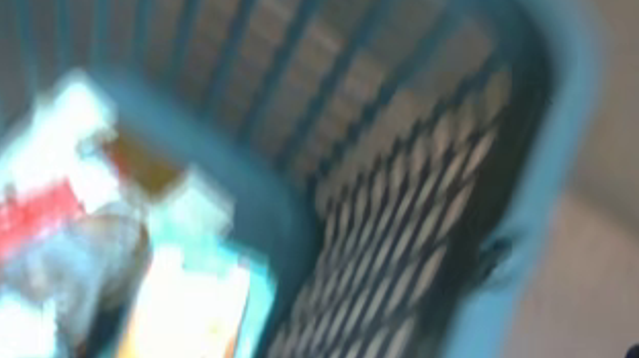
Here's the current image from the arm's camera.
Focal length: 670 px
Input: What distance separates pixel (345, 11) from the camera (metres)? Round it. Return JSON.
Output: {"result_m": 0.38}
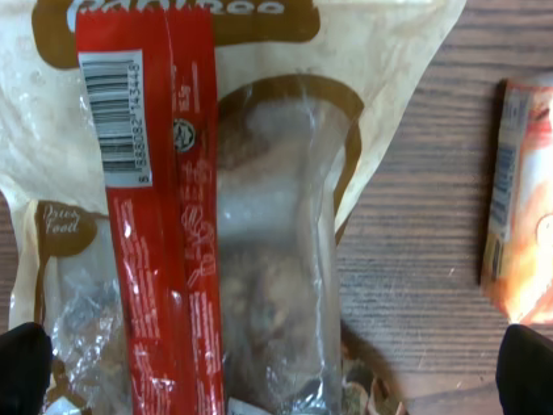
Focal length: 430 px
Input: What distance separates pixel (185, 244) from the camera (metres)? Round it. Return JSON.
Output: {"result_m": 0.11}
